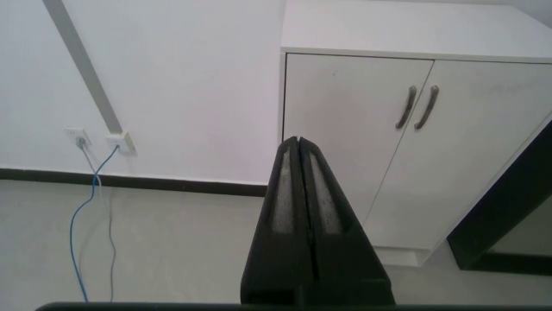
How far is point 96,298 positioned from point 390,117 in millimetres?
1073

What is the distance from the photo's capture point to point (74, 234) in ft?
3.843

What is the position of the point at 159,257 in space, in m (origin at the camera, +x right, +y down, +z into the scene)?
(-0.457, 0.384, 1.115)

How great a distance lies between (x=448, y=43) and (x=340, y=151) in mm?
299

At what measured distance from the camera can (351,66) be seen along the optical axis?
0.517 meters

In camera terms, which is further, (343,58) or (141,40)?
(141,40)

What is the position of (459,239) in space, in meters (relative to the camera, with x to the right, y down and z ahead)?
(0.698, 0.306, 1.073)

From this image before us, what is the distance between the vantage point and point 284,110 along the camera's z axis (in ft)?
1.932

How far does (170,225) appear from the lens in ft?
3.939

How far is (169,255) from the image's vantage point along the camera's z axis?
44.11 inches

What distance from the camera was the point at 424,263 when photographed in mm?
1130

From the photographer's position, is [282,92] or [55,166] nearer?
[282,92]

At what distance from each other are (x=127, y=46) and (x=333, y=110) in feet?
2.145

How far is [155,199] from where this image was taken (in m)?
1.284

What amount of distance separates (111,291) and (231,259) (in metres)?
0.443

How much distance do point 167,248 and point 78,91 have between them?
0.660m

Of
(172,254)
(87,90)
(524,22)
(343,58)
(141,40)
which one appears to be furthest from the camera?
(172,254)

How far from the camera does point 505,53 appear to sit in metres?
0.499

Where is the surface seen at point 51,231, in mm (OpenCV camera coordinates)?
(-936, 304, 1179)

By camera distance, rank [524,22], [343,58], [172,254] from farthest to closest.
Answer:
[172,254] → [524,22] → [343,58]

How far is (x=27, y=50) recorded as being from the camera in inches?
34.05

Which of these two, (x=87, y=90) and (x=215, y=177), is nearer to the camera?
(x=87, y=90)

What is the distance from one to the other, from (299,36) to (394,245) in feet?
2.644
